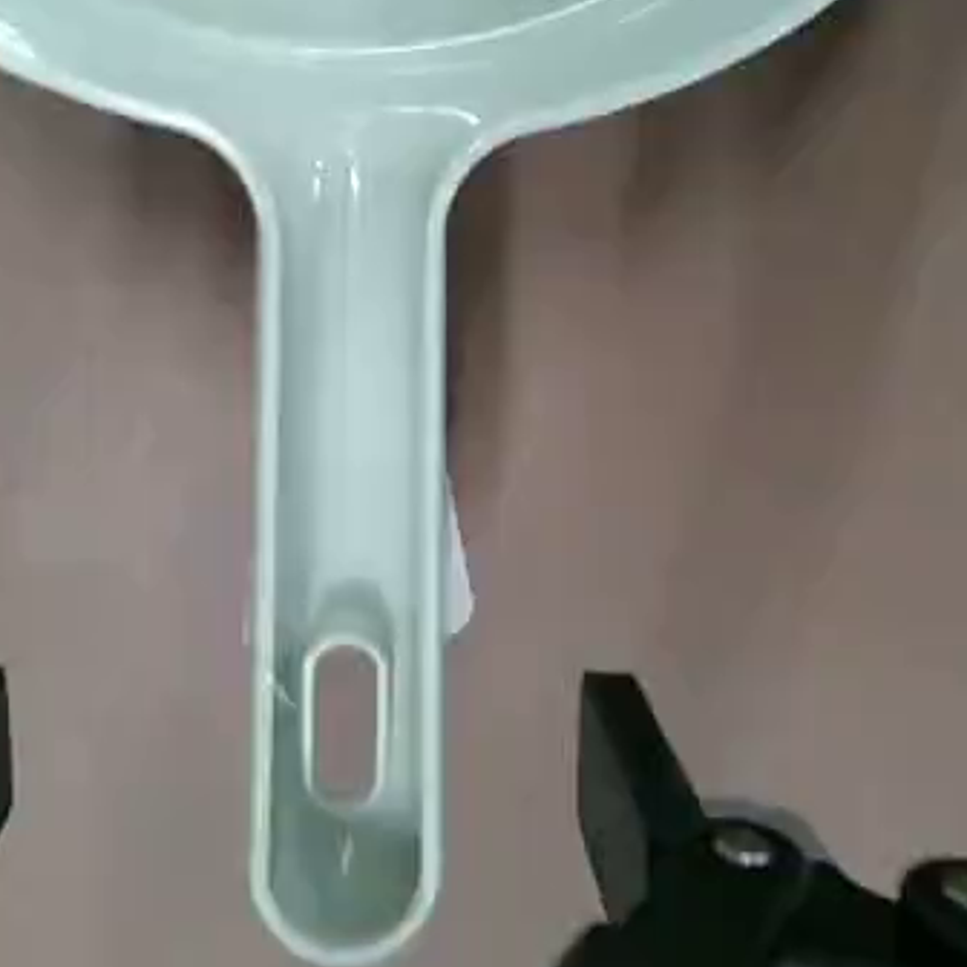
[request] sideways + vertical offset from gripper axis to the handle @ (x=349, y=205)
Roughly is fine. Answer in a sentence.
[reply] Move 6 mm right and 68 mm up.
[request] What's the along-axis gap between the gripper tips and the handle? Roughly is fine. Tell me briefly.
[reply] Around 29 mm forward.
